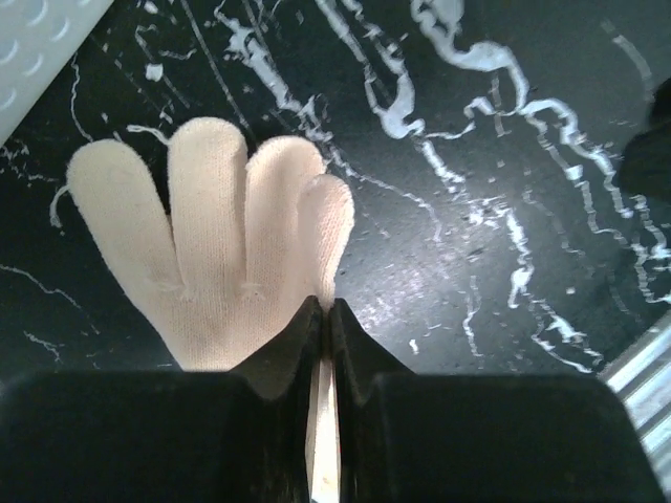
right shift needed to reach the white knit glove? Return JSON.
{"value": false}

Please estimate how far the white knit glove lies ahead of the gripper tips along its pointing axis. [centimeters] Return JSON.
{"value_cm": 2}

